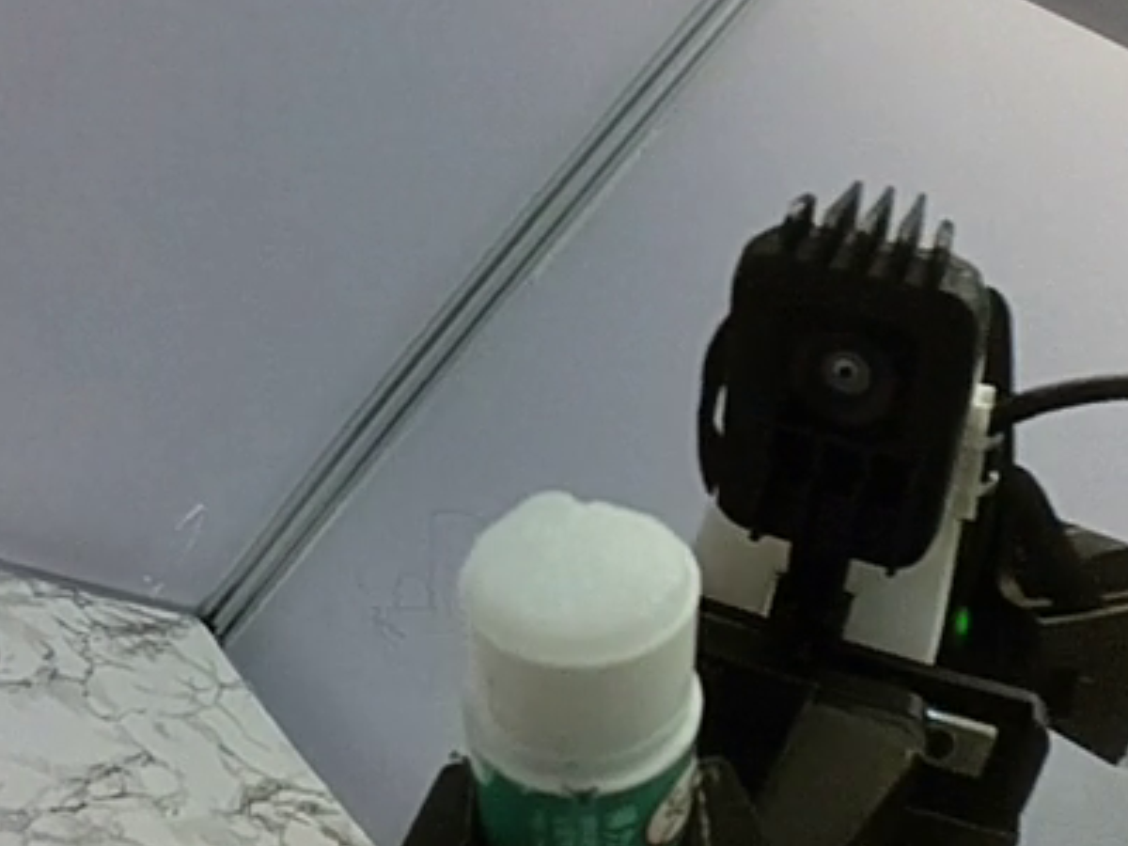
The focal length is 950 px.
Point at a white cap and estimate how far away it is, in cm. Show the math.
Pixel: (576, 587)
Edges: (470, 642), (695, 637)
Apparent size = √((695 - 470)² + (642 - 637)²) = 225 px
True size ≈ 1.6 cm
Distance = focal length × true size / apparent size = 950 × 1.6 / 225 = 6.8 cm
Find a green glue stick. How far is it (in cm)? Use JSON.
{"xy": [582, 700], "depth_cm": 6.3}
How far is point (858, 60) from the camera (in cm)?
85.4
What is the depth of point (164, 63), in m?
0.557
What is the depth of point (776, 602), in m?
0.167
